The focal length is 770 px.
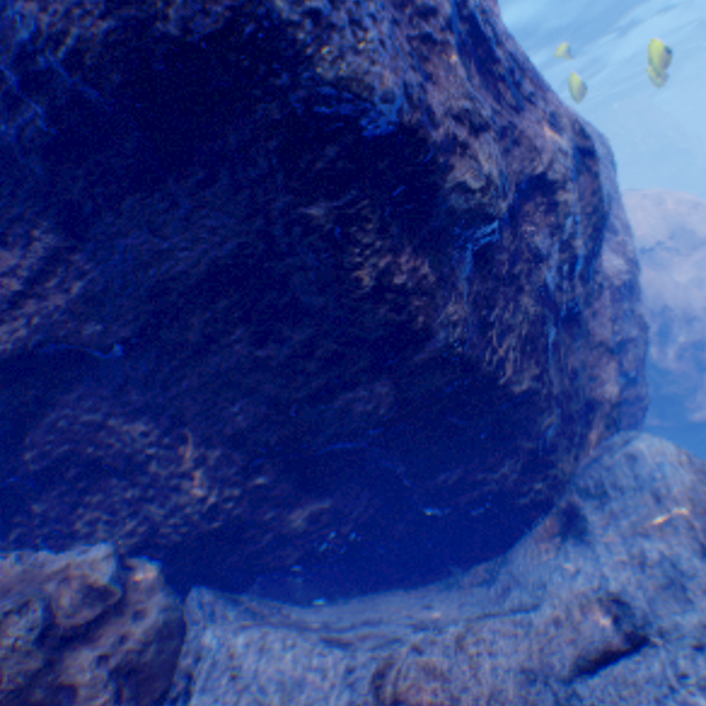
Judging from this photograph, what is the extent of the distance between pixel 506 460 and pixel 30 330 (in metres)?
3.07

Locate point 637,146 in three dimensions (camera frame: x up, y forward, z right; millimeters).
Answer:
(11422, 39532, 15676)

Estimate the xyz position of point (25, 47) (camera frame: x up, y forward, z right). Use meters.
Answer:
(1.35, 3.51, -1.39)

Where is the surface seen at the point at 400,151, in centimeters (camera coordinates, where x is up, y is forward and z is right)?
(102, 377, 25)

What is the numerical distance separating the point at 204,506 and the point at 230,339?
1.19m

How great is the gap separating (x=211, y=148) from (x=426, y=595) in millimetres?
3594

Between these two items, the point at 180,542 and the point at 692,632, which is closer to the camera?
the point at 692,632

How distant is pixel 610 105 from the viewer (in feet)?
131

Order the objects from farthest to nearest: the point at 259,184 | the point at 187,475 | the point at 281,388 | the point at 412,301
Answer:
the point at 187,475
the point at 281,388
the point at 412,301
the point at 259,184

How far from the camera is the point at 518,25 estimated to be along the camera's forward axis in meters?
22.1

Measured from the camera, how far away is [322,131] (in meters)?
3.61

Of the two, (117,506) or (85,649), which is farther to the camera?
(117,506)

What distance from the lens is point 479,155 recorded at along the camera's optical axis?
4.00 meters

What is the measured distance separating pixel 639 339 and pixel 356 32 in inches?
230

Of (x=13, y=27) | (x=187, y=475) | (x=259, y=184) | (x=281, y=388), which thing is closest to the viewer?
(x=13, y=27)

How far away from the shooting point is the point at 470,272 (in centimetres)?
448

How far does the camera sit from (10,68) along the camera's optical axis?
363 centimetres

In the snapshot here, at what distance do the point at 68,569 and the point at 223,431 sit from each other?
105cm

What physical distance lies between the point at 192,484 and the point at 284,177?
7.12 feet

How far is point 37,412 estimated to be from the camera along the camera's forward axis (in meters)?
4.81

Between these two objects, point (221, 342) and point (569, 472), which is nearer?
point (221, 342)

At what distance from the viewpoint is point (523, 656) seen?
13.5ft

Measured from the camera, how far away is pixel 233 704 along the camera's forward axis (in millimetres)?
4221
